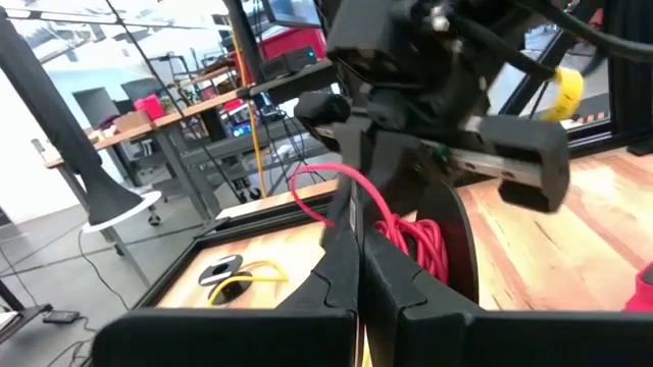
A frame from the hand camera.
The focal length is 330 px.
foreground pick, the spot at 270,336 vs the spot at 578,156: The spot at 270,336
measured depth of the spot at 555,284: 29.6 cm
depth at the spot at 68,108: 151.6 cm
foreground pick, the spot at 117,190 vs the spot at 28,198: The spot at 117,190
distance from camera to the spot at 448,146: 18.6 cm
